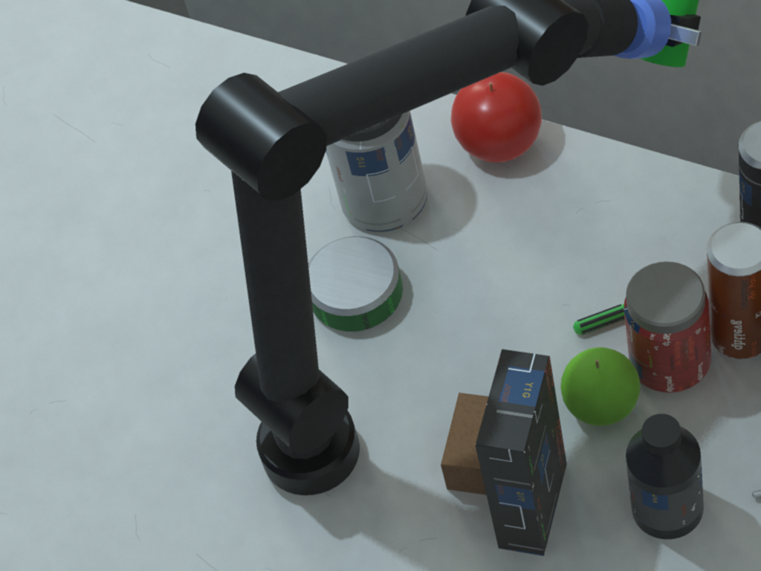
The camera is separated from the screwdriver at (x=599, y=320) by 186 centimetres.
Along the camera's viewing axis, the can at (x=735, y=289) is 174 centimetres out.
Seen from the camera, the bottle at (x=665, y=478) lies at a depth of 167 centimetres.
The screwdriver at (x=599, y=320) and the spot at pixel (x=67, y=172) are 55 centimetres apart.
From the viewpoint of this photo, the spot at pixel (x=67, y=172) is 206 centimetres away.
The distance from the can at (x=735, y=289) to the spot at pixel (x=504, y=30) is 30 centimetres.
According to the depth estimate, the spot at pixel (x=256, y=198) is 154 centimetres from the camera.
